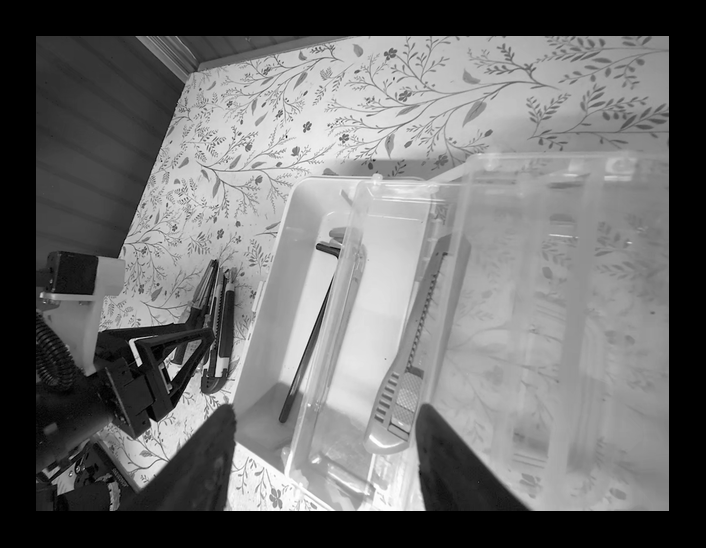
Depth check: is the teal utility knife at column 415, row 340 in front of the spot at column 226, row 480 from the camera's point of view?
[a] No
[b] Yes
[a]
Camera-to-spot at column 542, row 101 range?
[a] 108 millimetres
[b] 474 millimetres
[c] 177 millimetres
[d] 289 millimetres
[d]
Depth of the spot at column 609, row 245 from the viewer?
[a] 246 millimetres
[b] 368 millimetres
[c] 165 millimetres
[a]
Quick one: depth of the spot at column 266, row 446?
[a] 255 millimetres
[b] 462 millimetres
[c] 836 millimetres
[a]
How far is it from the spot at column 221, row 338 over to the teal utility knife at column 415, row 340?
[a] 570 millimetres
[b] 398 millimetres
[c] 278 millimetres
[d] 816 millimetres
[c]
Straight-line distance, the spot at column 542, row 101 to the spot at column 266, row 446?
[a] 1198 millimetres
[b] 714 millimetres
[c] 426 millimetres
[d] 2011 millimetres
[c]
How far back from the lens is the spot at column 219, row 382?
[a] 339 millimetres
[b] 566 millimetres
[a]
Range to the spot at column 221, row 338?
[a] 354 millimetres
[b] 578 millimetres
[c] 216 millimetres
[a]
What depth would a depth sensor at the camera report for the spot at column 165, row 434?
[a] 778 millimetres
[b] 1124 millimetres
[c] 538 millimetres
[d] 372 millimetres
[d]
